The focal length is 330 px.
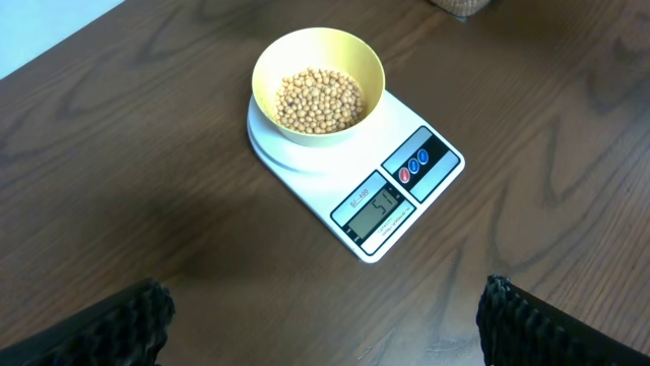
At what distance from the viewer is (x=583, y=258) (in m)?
0.315

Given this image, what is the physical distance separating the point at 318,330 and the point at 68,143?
34.0 cm

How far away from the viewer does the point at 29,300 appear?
30.3 cm

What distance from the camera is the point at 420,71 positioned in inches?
15.73

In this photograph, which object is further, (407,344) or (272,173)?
(272,173)

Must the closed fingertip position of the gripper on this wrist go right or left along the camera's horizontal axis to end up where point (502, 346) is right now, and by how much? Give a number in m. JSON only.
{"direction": "right", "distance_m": 0.046}

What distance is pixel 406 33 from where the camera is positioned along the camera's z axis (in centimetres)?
42.4

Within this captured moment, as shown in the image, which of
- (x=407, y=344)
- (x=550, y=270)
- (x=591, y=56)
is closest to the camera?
(x=407, y=344)

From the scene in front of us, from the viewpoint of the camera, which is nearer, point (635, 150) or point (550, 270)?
point (550, 270)

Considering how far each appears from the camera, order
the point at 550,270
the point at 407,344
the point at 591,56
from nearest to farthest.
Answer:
the point at 407,344 → the point at 550,270 → the point at 591,56

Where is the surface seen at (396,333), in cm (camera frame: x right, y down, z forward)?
(6.1, 13.3, 29.1)

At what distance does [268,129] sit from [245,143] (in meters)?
0.059

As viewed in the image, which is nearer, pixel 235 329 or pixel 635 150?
pixel 235 329

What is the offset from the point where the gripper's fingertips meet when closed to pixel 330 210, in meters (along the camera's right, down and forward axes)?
(0.004, -0.008, 0.217)

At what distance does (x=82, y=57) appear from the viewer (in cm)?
41.2

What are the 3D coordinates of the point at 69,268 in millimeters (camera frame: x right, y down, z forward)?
(-248, 82, 313)

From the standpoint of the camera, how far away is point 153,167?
354 millimetres

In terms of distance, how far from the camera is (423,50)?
413 mm

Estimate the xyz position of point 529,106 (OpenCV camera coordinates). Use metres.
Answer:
(0.235, -0.089, 0.381)

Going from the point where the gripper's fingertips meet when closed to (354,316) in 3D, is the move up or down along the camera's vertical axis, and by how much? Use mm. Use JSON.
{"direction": "down", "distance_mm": 86}

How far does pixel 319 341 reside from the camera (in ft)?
0.948

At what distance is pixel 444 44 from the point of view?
1.366 ft

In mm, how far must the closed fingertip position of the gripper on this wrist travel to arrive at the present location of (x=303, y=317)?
220

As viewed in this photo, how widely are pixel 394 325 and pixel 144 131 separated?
1.096 feet

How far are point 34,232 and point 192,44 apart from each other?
0.273m

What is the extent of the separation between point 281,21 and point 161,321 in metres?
0.423

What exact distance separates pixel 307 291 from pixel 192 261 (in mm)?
114
